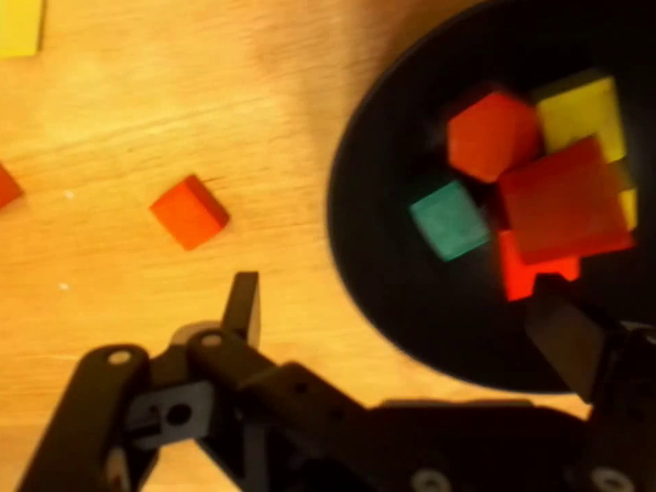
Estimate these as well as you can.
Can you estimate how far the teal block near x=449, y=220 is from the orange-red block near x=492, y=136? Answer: 1.6 in.
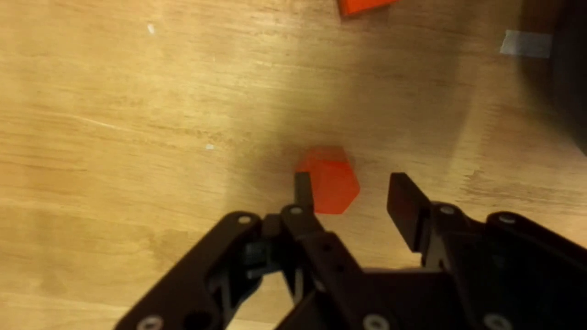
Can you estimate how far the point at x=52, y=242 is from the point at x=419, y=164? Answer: 10.7 in.
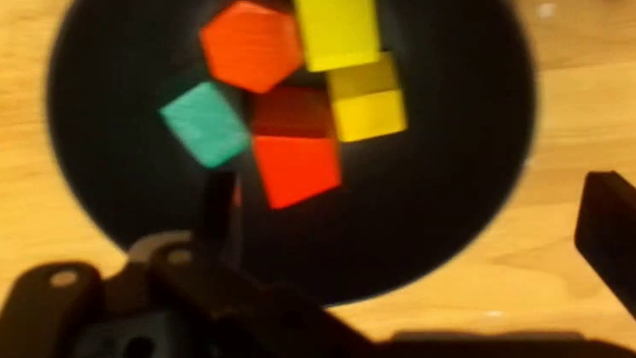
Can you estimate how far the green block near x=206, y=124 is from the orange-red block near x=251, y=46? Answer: 1.5 in.
